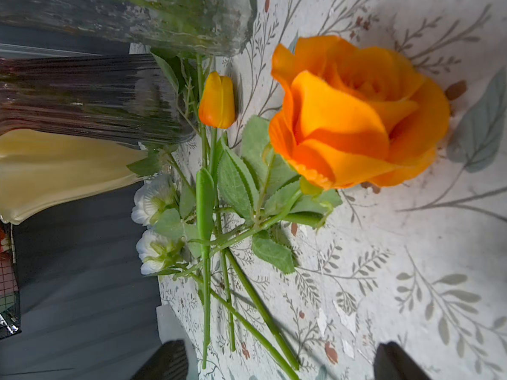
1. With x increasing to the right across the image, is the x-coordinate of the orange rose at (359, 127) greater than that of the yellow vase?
Yes
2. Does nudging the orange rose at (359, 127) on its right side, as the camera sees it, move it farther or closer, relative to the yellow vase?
Closer
